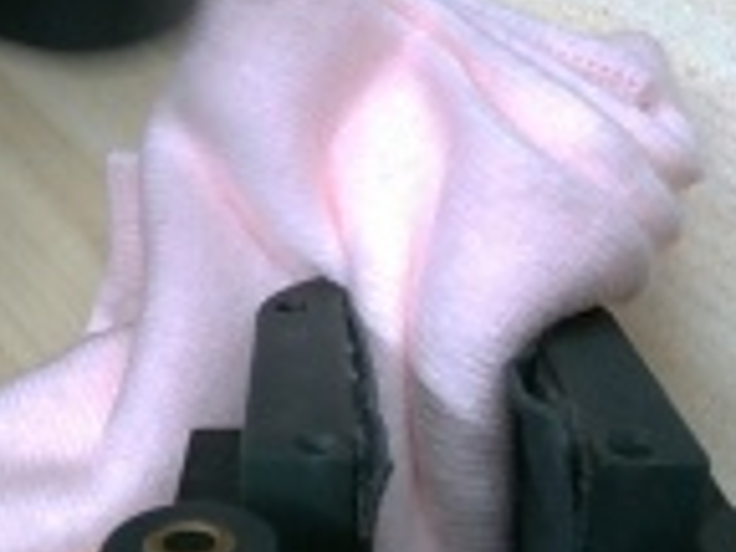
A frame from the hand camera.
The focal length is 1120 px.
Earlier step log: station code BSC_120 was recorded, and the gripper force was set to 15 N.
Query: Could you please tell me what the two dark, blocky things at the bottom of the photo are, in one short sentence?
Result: They are the jaws of a gripper.
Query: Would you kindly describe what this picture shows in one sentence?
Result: A dark two-jawed gripper is positioned around a fold of bunched-up pale pink fabric above a light, wood-like surface.
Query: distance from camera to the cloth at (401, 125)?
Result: 0.088 meters
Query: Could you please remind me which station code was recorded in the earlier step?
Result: It was BSC_120.
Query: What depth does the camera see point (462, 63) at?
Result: 0.087 meters
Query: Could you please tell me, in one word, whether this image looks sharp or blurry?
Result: Blurry
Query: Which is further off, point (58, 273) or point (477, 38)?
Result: Point (58, 273)
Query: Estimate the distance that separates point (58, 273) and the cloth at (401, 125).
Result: 0.075 meters
